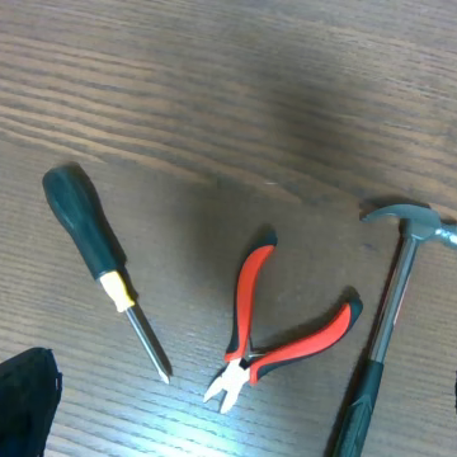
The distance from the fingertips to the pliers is 6.2 inches.
